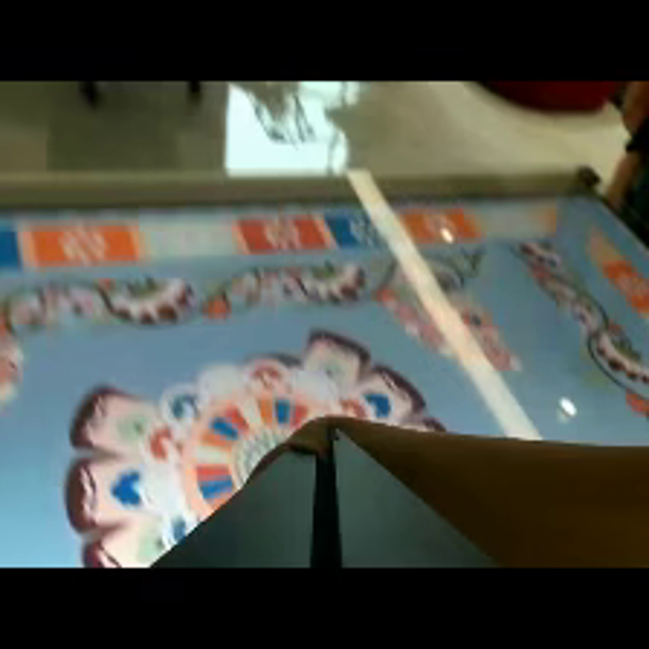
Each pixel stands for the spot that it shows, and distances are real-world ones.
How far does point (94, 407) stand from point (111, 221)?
343 mm

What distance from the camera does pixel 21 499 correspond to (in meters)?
0.704

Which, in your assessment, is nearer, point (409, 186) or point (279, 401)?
point (279, 401)

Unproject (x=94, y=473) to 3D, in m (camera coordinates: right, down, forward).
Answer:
(-0.217, 0.144, 0.725)

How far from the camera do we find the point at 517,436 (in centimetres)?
84.9

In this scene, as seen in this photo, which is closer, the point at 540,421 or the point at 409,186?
the point at 540,421

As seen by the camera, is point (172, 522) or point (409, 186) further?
point (409, 186)

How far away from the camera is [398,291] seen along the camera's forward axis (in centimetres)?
100.9

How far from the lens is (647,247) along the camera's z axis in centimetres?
119.4

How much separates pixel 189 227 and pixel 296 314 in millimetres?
229

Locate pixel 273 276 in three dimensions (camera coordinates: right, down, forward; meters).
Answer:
(-0.041, -0.084, 0.987)

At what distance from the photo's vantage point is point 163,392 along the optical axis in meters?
0.818

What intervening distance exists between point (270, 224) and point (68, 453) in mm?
487

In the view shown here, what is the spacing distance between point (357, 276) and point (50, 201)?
470mm

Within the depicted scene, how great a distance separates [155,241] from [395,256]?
0.360 metres

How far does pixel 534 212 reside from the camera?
121.8 cm

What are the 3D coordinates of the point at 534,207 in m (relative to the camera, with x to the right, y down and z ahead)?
(0.410, -0.228, 1.233)

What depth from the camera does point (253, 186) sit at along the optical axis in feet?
3.726

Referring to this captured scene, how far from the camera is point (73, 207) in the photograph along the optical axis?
103.1 centimetres

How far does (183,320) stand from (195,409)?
0.479ft

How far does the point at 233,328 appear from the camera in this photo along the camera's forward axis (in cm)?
90.4
